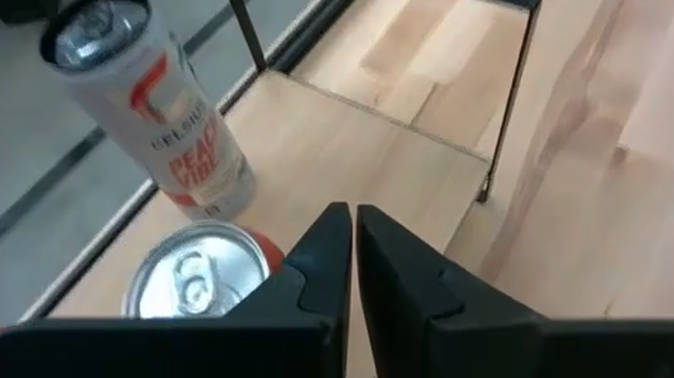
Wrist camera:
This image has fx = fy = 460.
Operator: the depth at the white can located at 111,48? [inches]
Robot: Close to 8 in.
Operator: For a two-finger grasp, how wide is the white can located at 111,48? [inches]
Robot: 2 in or so.
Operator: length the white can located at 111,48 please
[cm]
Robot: It comes to about 16 cm.
